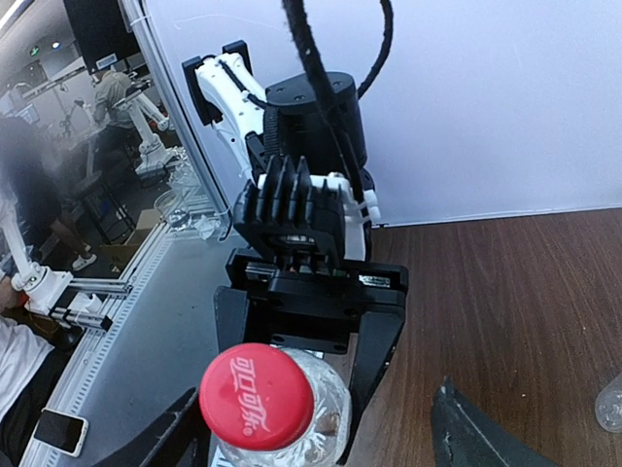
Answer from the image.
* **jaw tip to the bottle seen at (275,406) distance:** 2.7 centimetres
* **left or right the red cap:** left
